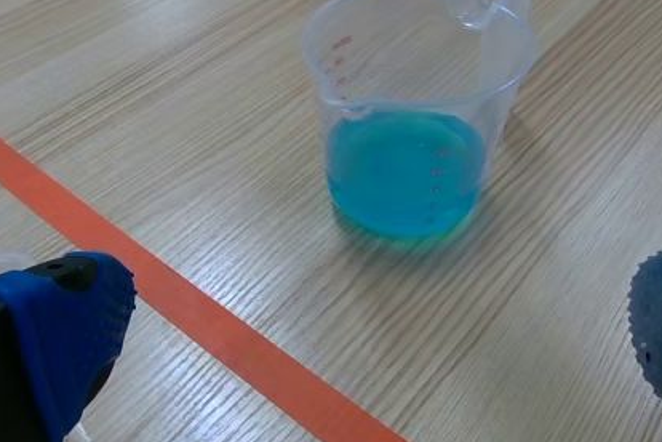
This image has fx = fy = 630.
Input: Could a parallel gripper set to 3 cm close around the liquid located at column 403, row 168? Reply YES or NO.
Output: NO
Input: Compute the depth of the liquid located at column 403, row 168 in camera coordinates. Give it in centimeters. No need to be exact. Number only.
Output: 26
